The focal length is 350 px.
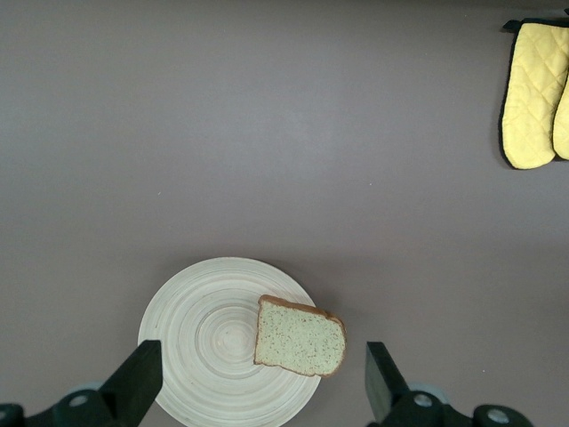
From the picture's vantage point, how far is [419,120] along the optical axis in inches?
21.74

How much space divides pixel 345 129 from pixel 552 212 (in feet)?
1.222

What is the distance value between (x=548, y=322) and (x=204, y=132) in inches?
25.93

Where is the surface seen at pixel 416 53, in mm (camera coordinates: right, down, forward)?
(205, -259, 542)

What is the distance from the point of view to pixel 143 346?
0.454ft

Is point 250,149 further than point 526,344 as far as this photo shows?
No

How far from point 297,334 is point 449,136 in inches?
15.74

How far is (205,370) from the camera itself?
0.576 meters

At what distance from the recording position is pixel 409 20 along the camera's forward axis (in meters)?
0.537

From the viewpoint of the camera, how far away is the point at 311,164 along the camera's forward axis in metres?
0.556

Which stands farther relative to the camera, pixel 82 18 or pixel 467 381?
pixel 467 381

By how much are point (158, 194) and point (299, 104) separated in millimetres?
268

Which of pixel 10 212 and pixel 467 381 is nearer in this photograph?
pixel 10 212

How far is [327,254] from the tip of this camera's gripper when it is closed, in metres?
0.417

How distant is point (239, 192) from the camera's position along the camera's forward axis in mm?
560

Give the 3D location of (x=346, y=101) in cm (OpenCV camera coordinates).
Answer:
(9.4, -18.4, 54.7)

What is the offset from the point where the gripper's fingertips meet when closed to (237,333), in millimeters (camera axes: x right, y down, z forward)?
(-73, 132, 413)

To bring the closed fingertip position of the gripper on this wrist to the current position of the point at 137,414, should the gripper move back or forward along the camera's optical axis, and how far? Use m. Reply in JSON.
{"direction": "back", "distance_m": 0.037}

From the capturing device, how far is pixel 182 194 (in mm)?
558

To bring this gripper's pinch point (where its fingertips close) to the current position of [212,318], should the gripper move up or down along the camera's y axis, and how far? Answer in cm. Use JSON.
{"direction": "down", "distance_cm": 10.7}

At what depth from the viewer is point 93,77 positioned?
53.5 centimetres

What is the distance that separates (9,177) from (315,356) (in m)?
0.564

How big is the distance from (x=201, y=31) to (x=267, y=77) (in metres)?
0.124

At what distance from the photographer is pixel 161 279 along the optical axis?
22.62 inches

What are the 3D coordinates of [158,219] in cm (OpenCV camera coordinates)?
(-21.0, 0.3, 56.2)
